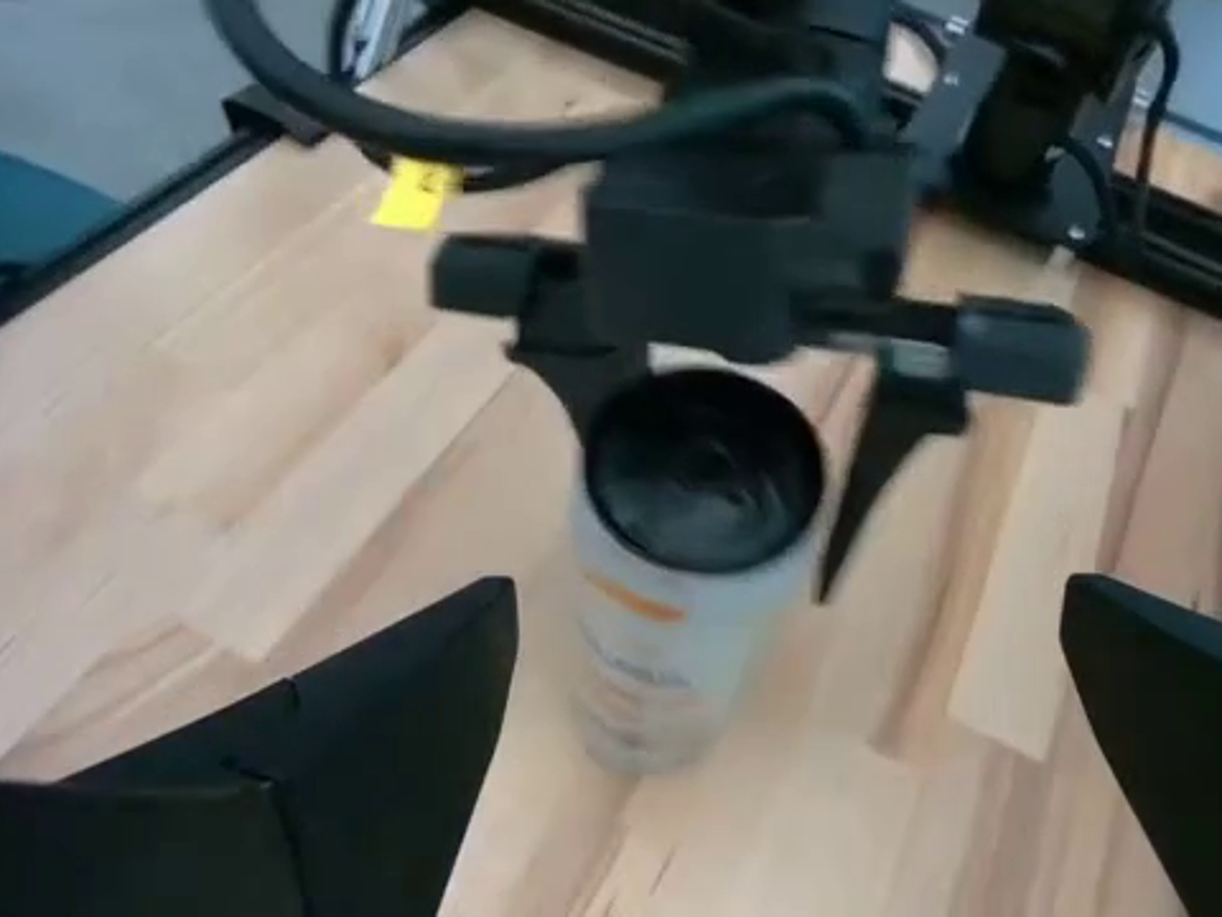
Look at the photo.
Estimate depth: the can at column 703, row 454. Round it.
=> 22cm
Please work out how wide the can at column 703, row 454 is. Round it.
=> 6cm
